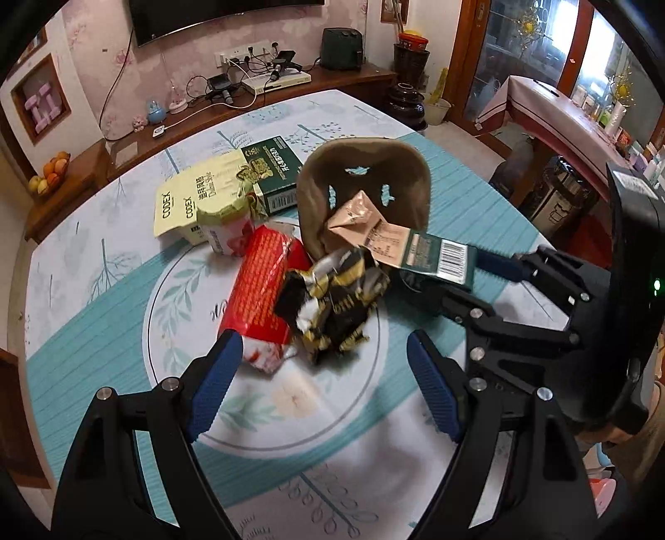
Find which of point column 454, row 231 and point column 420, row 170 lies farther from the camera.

point column 454, row 231

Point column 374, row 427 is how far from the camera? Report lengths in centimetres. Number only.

14.4

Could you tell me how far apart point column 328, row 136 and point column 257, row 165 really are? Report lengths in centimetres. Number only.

13.0

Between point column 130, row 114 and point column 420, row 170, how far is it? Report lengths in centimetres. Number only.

154.5

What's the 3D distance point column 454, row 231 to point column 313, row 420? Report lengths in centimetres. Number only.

21.1

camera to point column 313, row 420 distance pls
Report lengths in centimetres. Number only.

14.7

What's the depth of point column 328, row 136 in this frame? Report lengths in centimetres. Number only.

31.7

